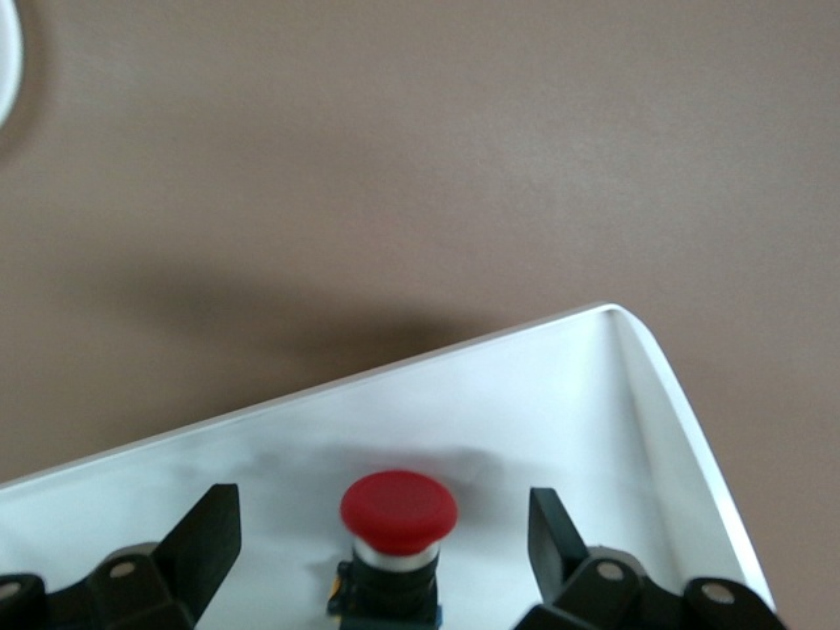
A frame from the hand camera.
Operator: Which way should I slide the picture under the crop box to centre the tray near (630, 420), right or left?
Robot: left
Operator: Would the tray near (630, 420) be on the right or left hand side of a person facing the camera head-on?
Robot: left
